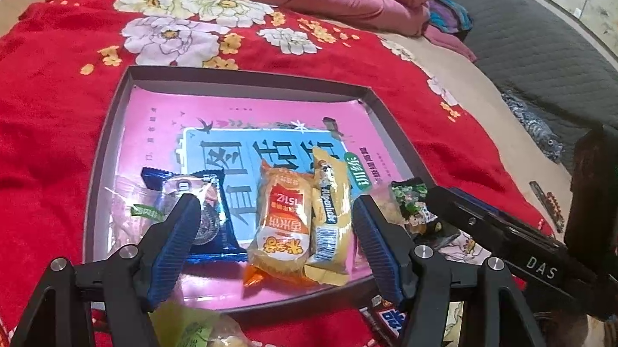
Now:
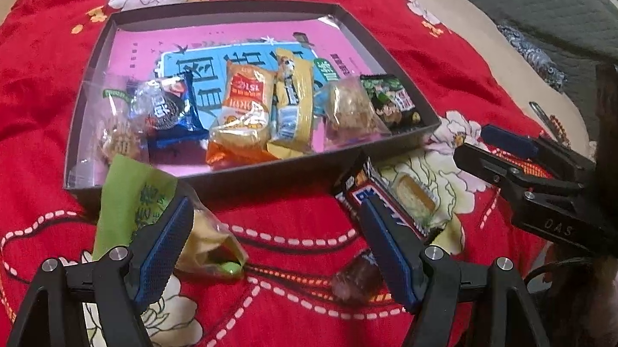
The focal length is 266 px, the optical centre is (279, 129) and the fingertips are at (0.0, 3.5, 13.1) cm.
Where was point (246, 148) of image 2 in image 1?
[286, 274]
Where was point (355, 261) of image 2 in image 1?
out of view
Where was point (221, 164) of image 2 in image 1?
[258, 286]
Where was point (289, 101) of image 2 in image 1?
[327, 218]
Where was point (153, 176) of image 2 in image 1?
[194, 315]
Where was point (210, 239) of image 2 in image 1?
out of view
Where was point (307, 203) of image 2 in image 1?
[336, 323]
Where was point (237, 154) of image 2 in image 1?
[275, 277]
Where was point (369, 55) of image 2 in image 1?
[398, 153]
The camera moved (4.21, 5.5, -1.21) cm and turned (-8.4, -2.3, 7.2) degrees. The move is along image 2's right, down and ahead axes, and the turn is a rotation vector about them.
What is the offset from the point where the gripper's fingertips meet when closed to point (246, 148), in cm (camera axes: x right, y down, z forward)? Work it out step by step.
Match in image 1: (286, 274)
Lens distortion: too large to triangulate
Depth ~ 17.6 cm
Right of the camera = (x - centre x) * depth / focal length = (246 - 279) * 17.6 / 266 = -2.2 cm
Down from the camera = (y - centre y) * depth / focal length = (148 - 129) * 17.6 / 266 = 1.3 cm
From the fingertips = (right, down, depth) - fingertips = (-2.2, 1.3, 17.6) - (0.0, 3.5, 13.1) = (-2.2, -2.2, 4.5) cm
If I closed now, would that point be between the fingertips? no
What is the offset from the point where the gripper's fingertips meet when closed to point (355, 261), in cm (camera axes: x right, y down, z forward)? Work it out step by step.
Match in image 1: out of view, so can't triangulate
Depth ~ 14.3 cm
Right of the camera ~ 4.7 cm
Down from the camera ~ 8.1 cm
From the fingertips = (right, down, depth) - fingertips = (4.7, 8.1, 14.3) - (0.0, 3.5, 13.1) = (4.7, 4.6, 1.2) cm
If I closed now, would that point be between the fingertips? no
